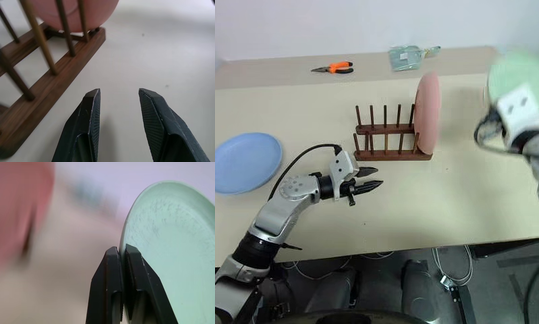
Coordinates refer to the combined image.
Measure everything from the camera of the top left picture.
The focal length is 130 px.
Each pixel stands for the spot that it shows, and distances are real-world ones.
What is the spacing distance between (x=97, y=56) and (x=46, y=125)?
0.12 m

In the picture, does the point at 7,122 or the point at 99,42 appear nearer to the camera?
the point at 7,122

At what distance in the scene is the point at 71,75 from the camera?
17.3 cm

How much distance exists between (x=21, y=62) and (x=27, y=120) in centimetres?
12.4

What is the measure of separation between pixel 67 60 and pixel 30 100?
0.07 metres

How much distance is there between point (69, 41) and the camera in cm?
17.2

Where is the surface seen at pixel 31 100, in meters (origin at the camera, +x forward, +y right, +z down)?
(0.130, -0.075, 0.018)

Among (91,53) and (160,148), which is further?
(91,53)

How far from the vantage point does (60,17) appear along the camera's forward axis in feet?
0.49

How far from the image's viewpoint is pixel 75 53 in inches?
7.44

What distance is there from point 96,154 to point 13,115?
0.10 m

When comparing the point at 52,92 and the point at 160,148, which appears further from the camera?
the point at 52,92

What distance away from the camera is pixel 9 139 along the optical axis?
107 millimetres

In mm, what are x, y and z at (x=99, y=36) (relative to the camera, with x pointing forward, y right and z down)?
(223, -14, -76)

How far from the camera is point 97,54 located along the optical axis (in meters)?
0.22

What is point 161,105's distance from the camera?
0.07 metres

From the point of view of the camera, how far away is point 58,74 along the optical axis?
16.1 centimetres
